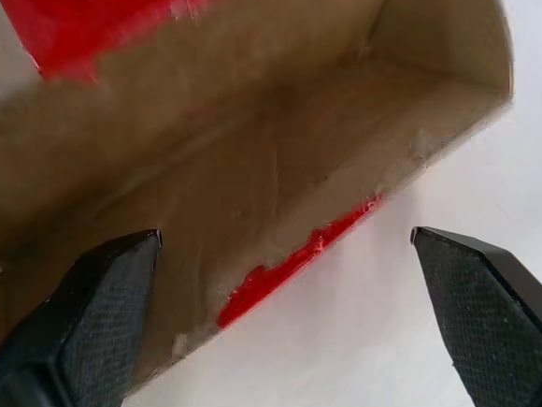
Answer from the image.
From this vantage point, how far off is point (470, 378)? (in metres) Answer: 0.076 metres
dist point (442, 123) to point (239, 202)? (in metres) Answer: 0.063 metres
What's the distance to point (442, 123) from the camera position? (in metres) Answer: 0.107 metres
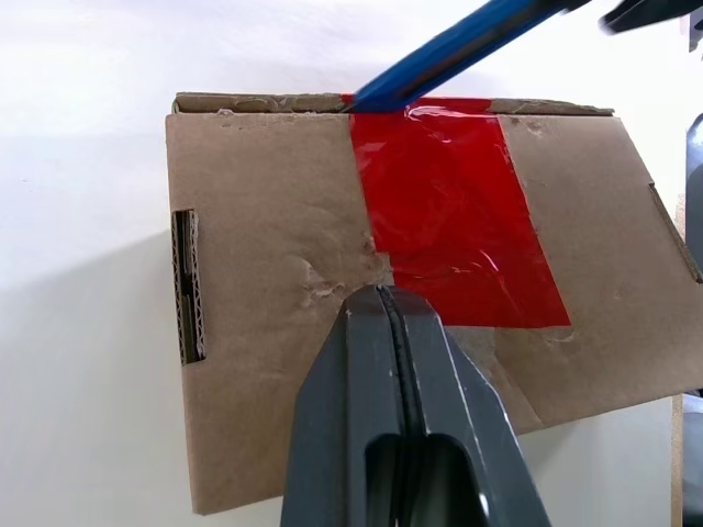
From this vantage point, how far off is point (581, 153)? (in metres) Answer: 0.152 metres
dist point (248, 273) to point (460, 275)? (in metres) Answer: 0.057 metres
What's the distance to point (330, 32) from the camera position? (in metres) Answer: 0.238 metres
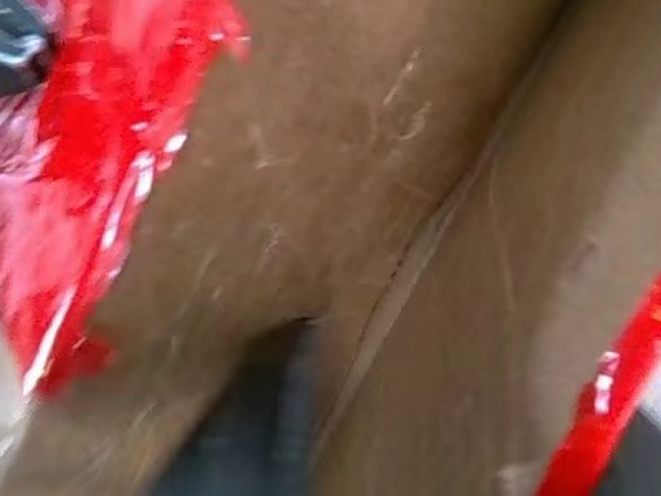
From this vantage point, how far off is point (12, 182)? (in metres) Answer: 0.079 metres
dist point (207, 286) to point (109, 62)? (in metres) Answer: 0.028 metres
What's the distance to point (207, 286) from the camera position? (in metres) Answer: 0.083 metres
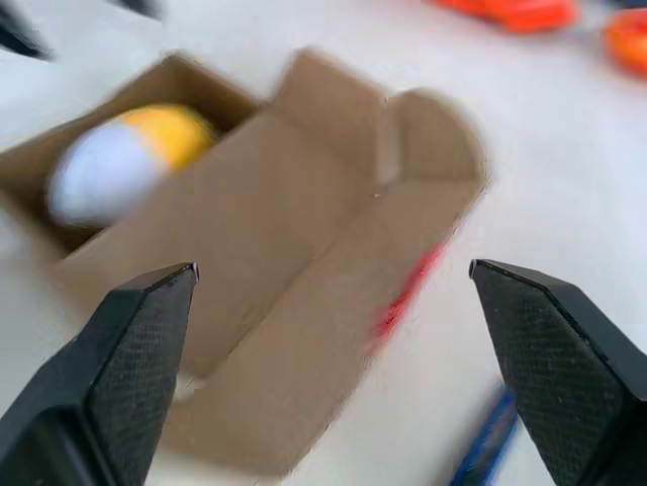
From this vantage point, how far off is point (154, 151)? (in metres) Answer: 0.219 metres
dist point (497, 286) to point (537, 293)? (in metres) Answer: 0.016 metres
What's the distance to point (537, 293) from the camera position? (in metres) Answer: 0.074 metres
